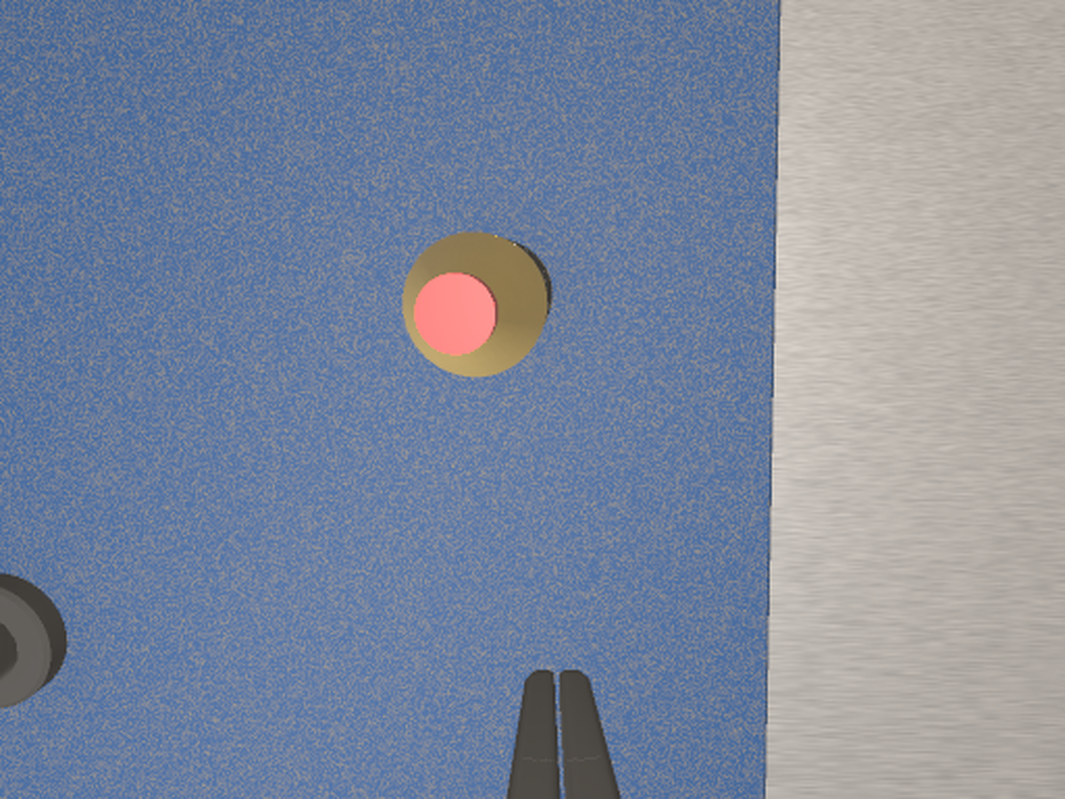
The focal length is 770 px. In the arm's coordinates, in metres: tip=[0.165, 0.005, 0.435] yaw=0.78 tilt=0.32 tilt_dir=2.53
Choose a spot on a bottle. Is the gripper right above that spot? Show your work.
Bottle: at (471, 304)
Spot straight below the gripper: (566, 370)
Offset right in the image ≈ -0.034 m
Offset up in the image ≈ 0.051 m
Image right, in the arm's axes = (cos(yaw), sin(yaw)) = (cos(0.78), sin(0.78)) = (0.711, 0.703)
Image up, in the arm's axes = (-sin(yaw), cos(yaw)) = (-0.703, 0.711)
Move = offset right * image right + offset up * image up = -0.034 * (0.711, 0.703) + 0.051 * (-0.703, 0.711) = (-0.060, 0.012) m
Target = tip + move = (0.165, 0.005) + (-0.060, 0.012) = (0.105, 0.017) m
Distance to move = sqrt((-0.060)^2 + 0.012^2) = 0.061 m
Lined up (within 0.02 m)? 0.061 >= 0.02, so no
